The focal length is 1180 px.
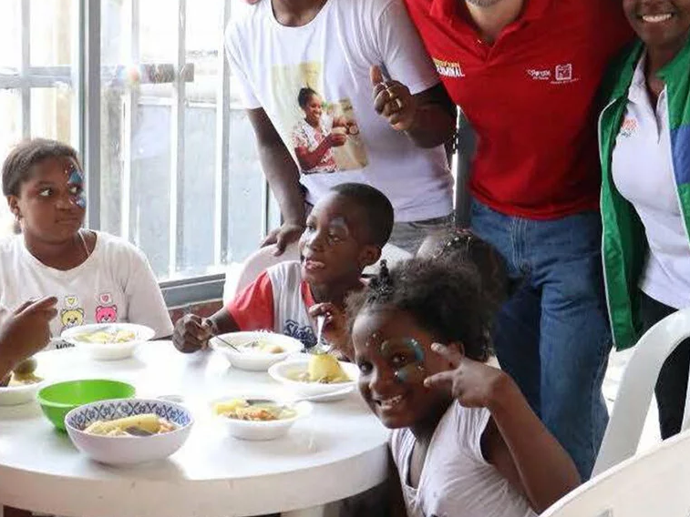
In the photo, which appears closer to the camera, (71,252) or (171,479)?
(171,479)

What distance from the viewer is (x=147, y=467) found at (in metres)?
1.63

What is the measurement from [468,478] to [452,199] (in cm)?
113

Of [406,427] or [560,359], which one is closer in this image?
[406,427]

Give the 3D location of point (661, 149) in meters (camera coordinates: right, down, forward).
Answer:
(0.56, -0.19, 2.15)

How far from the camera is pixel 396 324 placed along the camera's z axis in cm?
177

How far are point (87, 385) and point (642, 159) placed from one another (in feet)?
3.50

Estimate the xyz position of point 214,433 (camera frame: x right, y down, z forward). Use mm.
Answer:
(-198, 266, 1787)

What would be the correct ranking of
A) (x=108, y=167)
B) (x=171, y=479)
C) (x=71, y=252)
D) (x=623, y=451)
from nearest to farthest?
(x=171, y=479)
(x=623, y=451)
(x=71, y=252)
(x=108, y=167)

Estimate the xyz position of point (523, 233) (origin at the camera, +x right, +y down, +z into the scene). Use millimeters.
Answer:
(366, -52, 2476)

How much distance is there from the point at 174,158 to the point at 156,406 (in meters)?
1.62

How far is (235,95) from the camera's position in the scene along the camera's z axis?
3422 millimetres

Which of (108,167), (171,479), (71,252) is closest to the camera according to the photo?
(171,479)

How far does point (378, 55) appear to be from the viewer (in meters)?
2.58

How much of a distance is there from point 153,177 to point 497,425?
1830 mm

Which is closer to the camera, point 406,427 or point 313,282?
point 406,427

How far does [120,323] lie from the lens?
2.37 m

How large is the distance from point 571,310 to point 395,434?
2.50ft

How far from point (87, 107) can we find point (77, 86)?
0.07 m

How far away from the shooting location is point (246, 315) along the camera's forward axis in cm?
247

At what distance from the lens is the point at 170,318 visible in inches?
115

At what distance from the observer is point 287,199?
283 cm

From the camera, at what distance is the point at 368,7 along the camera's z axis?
256 centimetres
